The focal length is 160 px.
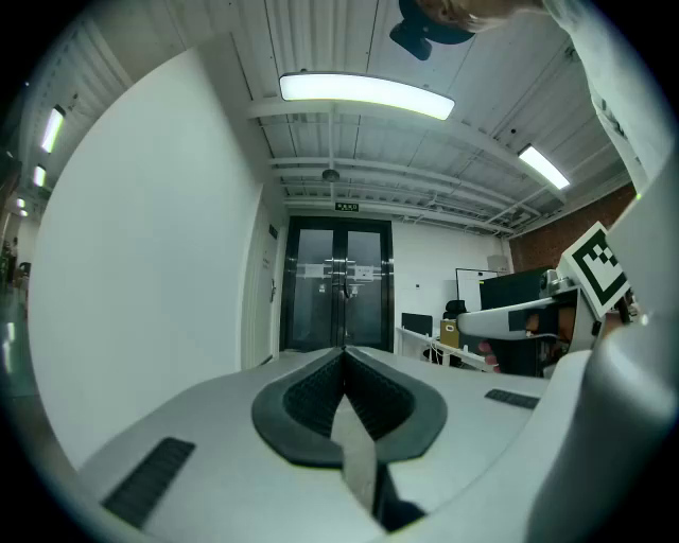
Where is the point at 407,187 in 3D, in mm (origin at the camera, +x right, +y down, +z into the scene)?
(1075, -1320, 2239)

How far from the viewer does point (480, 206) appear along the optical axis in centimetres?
231.4

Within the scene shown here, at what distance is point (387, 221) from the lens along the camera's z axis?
2.900 m

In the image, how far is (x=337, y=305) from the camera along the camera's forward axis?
2669 millimetres

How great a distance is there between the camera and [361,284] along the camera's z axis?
2.757 metres

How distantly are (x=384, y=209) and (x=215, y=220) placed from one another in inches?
92.23

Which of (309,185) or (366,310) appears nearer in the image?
(309,185)

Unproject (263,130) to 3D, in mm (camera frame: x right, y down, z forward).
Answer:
(-830, -1531, 1314)

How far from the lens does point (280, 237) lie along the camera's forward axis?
242.6 centimetres

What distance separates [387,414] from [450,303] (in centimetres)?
287.9

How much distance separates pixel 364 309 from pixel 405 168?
2.199 meters

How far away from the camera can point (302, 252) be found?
9.277ft

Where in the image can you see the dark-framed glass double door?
(341, 285)

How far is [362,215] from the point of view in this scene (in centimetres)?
291.7

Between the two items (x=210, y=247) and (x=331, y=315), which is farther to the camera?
(x=331, y=315)

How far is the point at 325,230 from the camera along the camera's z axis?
9.577 ft

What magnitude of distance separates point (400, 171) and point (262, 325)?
8.985ft
